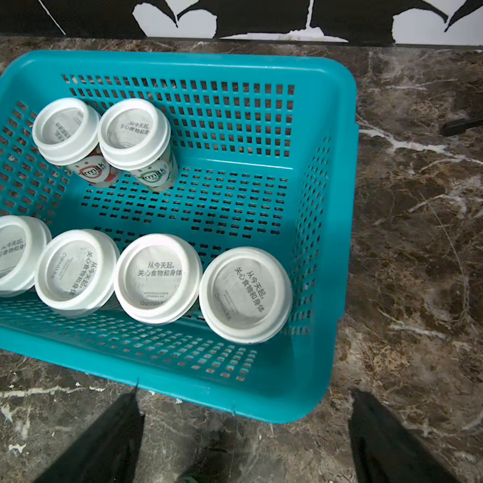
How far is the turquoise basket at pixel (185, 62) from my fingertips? 27.0 cm
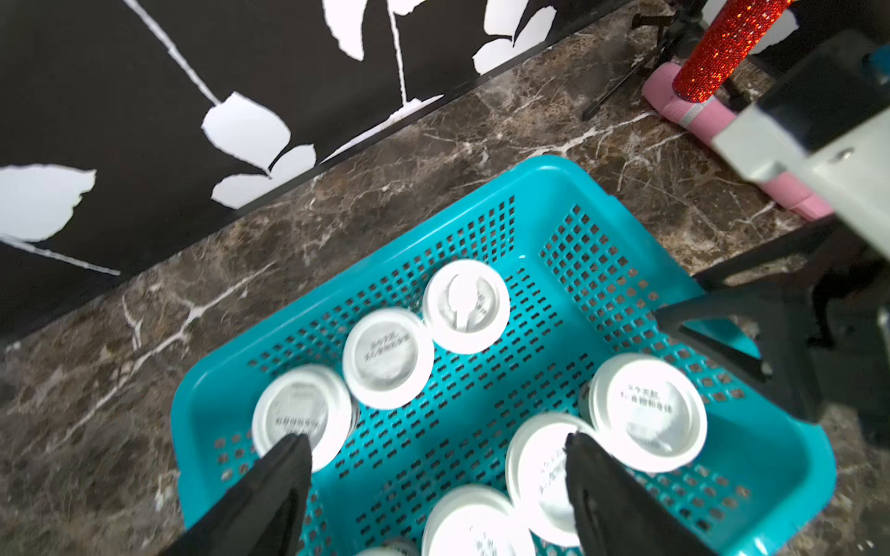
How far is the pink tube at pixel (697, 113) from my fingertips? 44.5 cm
